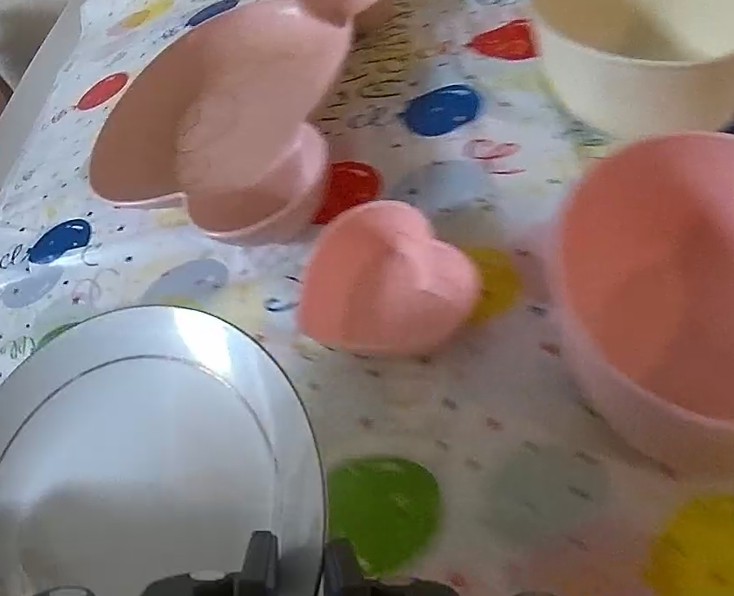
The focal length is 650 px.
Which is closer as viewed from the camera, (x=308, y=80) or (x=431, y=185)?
(x=431, y=185)

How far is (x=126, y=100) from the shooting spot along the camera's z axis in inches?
15.40

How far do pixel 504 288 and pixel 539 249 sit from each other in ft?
0.08

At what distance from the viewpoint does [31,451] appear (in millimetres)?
188

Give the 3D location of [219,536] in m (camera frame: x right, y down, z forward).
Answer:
(-0.038, 0.062, 0.157)

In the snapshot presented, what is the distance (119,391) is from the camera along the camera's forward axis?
0.622ft

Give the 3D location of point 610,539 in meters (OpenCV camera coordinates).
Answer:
(0.080, 0.074, 0.186)

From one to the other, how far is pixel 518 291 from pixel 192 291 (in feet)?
0.51

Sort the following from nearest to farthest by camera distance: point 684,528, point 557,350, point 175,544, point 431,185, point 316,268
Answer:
point 175,544 → point 684,528 → point 557,350 → point 316,268 → point 431,185

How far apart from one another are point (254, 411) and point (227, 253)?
161 millimetres

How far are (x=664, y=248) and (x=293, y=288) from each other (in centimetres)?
15.9

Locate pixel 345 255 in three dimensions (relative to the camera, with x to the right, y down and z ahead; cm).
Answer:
(-0.9, -1.8, 27.4)

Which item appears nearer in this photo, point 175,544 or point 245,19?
point 175,544

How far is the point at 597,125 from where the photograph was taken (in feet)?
0.93

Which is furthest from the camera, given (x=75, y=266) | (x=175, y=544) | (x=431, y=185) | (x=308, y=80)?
(x=308, y=80)

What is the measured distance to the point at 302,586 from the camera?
0.13 metres

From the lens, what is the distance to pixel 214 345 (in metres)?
0.18

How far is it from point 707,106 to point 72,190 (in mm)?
379

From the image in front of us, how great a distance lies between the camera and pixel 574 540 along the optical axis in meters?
0.19

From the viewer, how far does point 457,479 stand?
0.21 meters

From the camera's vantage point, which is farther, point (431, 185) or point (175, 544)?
point (431, 185)

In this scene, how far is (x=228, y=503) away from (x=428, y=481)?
80 millimetres

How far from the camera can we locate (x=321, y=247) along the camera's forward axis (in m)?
0.27
